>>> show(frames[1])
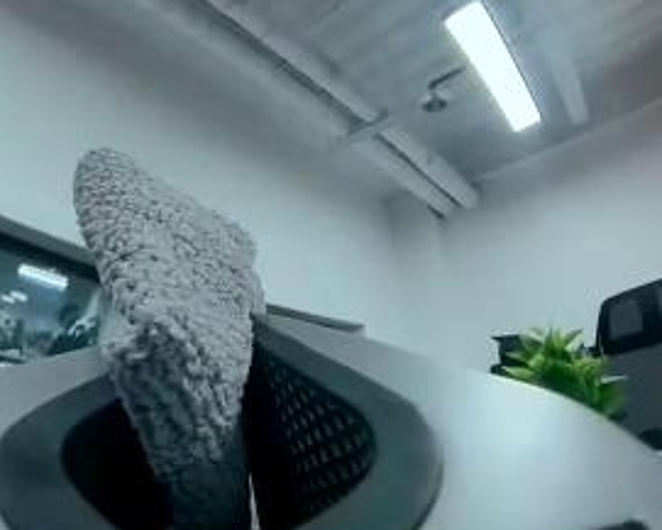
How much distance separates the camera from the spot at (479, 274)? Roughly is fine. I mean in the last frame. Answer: 12 feet
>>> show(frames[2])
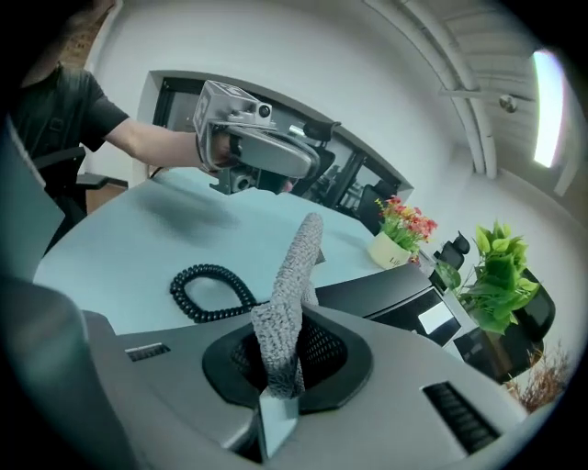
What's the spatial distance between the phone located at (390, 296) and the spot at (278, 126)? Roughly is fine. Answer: 6 feet
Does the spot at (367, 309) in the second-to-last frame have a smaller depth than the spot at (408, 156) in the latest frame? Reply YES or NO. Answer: NO
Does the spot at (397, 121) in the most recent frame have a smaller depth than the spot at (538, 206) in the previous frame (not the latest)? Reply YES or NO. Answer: YES
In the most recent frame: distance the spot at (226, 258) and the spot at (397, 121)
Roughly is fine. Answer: 8 feet
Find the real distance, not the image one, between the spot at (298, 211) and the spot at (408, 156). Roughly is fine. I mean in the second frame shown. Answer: 7 feet
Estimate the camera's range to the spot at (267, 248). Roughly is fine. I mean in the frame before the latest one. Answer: 8 feet
